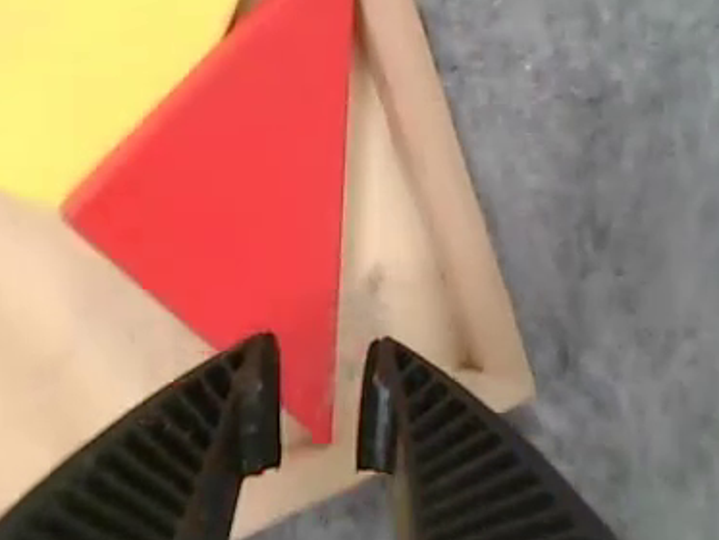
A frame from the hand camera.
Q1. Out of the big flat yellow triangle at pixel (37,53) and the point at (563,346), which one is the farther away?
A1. It's the point at (563,346).

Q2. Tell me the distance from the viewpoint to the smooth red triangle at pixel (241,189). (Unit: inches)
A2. Estimated at 6.1 inches.

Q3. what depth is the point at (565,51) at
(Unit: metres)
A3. It's about 0.180 metres away.

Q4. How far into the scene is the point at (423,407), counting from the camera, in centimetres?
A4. Roughly 11.9 centimetres from the viewpoint.

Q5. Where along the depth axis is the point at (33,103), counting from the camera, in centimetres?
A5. Looks like 14.3 centimetres.

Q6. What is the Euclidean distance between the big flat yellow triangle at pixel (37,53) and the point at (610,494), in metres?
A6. About 0.156 metres apart.

